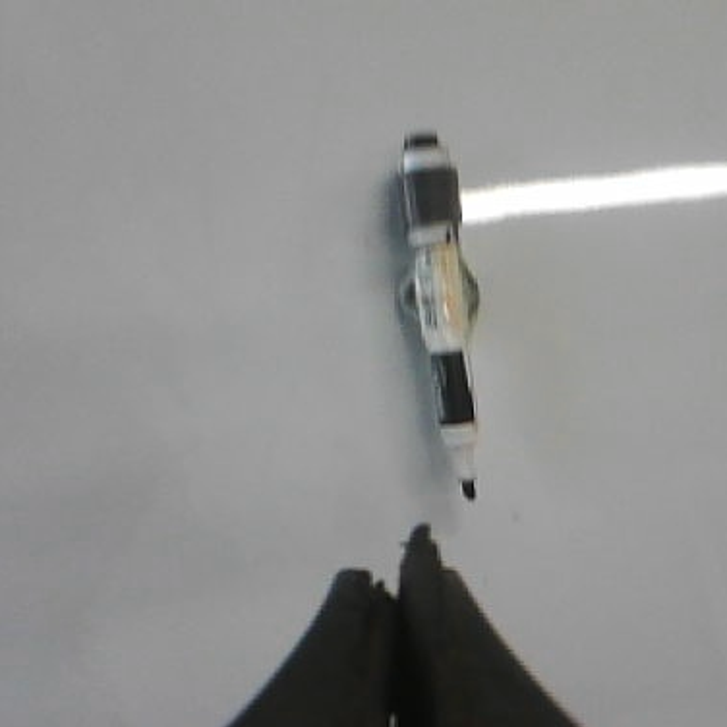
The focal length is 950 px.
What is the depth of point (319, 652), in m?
0.099
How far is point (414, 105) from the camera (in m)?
0.356
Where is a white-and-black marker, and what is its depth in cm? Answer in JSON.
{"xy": [441, 289], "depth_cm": 34.2}
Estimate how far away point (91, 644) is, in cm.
38.5
